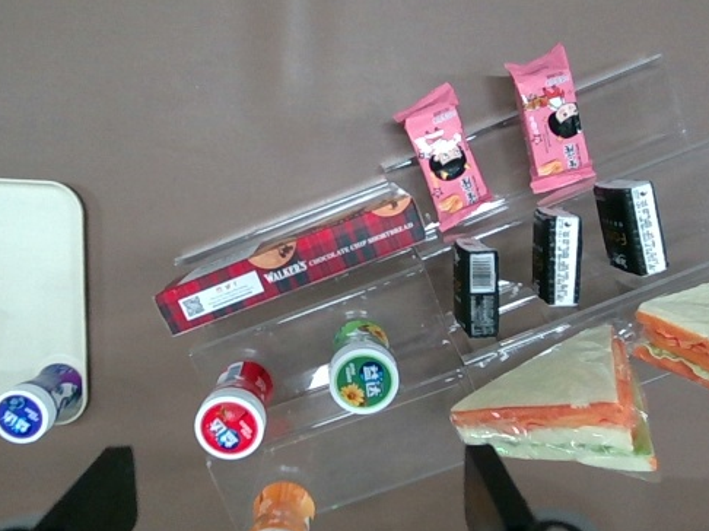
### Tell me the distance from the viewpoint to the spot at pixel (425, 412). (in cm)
60.4 centimeters from the camera.

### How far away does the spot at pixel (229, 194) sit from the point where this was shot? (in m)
About 0.576 meters from the camera.

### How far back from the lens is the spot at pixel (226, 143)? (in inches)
That's 22.3 inches.

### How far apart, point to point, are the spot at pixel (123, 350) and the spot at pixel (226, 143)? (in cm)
It's about 25.1 centimeters.

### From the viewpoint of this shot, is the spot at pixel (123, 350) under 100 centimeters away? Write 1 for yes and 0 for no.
1

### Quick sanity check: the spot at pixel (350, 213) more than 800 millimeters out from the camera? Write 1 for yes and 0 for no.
0

